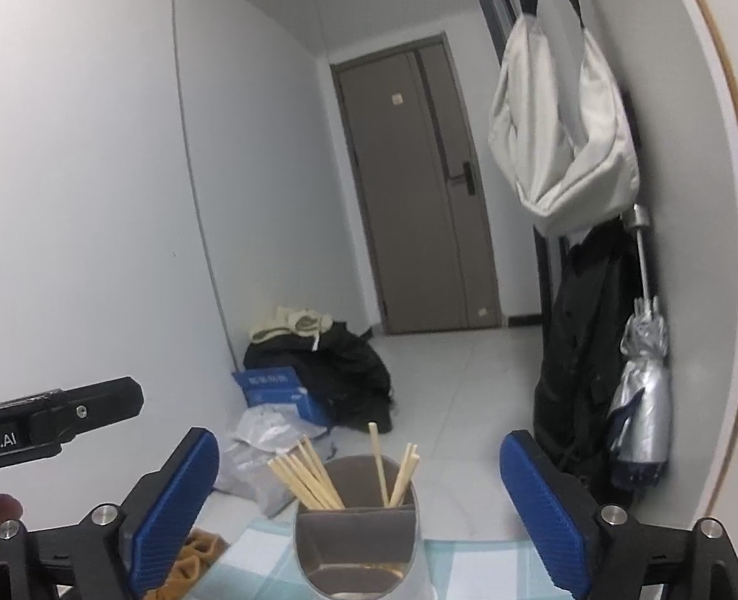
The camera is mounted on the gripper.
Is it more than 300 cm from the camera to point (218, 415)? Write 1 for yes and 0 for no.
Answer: 0
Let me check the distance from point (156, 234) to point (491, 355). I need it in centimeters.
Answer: 172 cm.
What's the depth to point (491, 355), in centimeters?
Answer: 203 cm.
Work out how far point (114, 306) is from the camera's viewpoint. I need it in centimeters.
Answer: 98 cm.
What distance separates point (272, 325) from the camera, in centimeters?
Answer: 157 cm.
